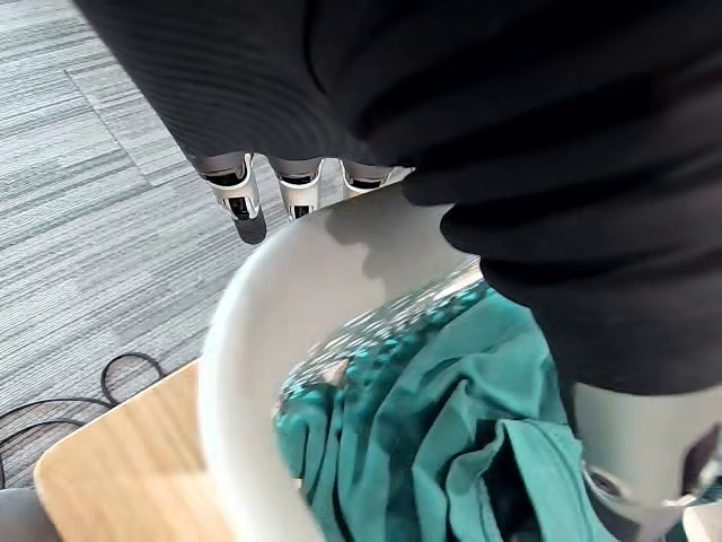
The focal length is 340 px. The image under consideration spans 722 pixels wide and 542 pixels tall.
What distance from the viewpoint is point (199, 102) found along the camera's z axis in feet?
0.211

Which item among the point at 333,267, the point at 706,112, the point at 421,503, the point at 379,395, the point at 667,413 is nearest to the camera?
the point at 706,112

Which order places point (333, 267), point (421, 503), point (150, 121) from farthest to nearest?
point (150, 121), point (421, 503), point (333, 267)

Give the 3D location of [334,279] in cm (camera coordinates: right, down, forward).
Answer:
(-1.1, -0.1, 9.9)

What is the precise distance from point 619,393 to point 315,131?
7.5 centimetres

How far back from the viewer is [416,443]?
176 mm

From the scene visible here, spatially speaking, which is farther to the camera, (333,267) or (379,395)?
(379,395)

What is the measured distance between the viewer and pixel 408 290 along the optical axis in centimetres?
10.8

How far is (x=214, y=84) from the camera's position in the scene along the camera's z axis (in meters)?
0.059

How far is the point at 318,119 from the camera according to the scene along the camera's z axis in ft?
0.207

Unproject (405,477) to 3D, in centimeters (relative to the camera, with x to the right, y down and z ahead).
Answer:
(1.7, 9.5, 16.6)

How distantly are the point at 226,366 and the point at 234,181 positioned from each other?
0.231 feet

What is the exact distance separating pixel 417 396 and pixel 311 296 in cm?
11.2

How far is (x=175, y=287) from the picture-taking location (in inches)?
24.39

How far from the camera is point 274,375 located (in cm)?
9.9

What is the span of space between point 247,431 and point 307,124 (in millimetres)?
79

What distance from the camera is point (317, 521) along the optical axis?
0.485 ft

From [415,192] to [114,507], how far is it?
15.2 cm

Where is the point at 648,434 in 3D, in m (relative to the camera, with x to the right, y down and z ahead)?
(0.051, 0.028, 0.063)

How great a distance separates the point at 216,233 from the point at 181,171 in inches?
6.41

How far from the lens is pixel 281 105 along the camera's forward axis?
2.42 inches

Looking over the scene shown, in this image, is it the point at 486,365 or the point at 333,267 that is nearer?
the point at 333,267

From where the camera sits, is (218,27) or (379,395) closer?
(218,27)
